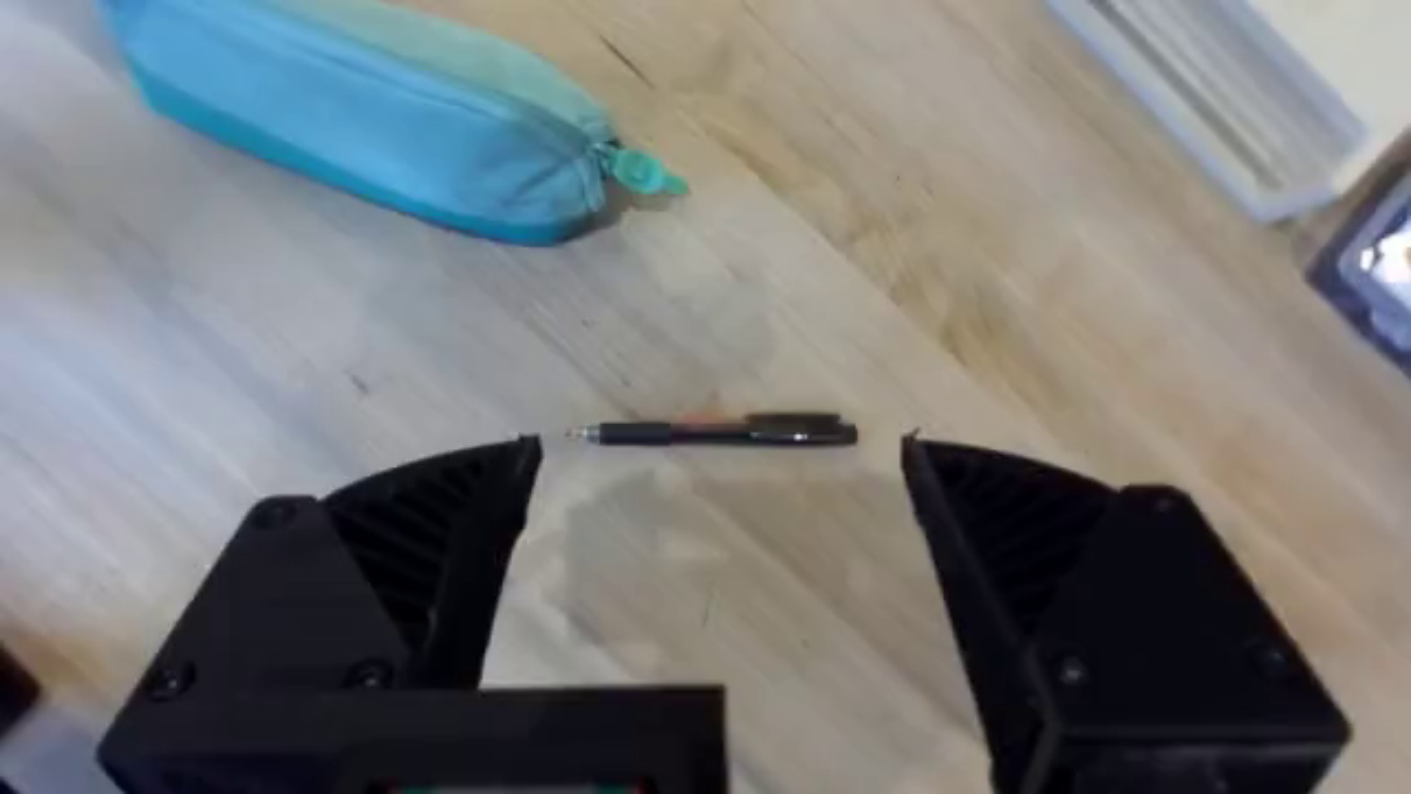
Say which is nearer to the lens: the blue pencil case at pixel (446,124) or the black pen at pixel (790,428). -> The blue pencil case.
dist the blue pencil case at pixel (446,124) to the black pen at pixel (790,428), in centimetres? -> 20.7 cm.
